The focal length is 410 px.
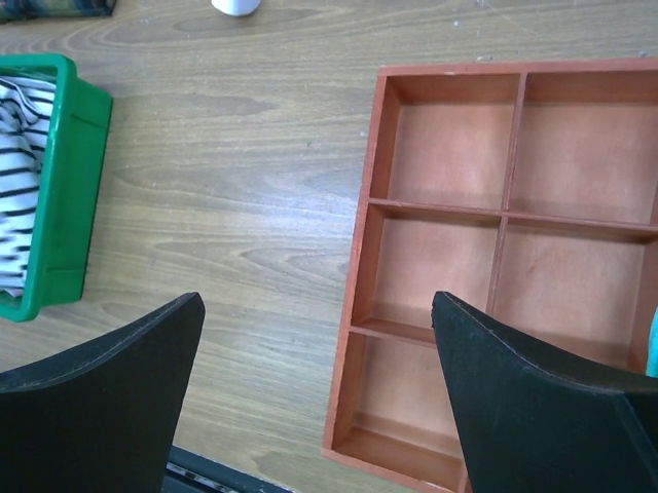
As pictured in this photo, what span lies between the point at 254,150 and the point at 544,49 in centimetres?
23.3

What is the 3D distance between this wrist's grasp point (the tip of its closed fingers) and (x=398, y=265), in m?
0.159

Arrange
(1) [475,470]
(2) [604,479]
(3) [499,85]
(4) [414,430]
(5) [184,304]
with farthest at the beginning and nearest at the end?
(4) [414,430] > (3) [499,85] > (5) [184,304] > (1) [475,470] > (2) [604,479]

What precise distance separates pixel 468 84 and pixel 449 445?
243 mm

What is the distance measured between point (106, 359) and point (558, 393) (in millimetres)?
89

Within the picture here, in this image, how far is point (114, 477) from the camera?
3.54 inches

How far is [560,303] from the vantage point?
25.9 cm

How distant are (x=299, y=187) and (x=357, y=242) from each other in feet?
0.311

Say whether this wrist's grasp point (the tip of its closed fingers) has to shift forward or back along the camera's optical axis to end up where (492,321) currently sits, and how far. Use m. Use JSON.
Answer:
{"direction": "back", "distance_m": 0.039}

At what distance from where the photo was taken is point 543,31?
0.895 feet

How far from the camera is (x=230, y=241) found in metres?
0.357

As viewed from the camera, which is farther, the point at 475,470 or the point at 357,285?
the point at 357,285

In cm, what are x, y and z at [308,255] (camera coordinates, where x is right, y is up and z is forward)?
(-1.9, -0.5, 32.9)

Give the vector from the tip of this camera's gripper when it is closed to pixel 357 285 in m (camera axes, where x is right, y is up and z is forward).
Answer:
(0.023, -0.004, 0.119)

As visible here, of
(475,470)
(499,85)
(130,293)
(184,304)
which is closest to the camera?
(475,470)

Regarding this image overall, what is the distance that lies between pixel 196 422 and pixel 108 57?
38.5cm

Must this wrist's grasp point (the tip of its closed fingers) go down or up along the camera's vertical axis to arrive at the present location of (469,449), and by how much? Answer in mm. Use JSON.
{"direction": "down", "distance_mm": 36}

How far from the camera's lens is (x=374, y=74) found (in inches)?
12.42

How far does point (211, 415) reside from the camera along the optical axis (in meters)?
0.357

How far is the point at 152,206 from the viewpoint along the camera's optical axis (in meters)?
0.392

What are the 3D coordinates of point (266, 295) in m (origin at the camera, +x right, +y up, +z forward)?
(-0.055, -0.039, 0.342)

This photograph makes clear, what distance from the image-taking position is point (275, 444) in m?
0.333

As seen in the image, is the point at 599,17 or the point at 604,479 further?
the point at 599,17

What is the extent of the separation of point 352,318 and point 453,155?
0.448ft

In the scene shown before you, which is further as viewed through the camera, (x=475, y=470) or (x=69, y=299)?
(x=69, y=299)

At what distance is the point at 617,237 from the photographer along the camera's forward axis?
0.814 ft

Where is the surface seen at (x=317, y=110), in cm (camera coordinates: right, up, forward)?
(-1.2, 11.4, 33.3)
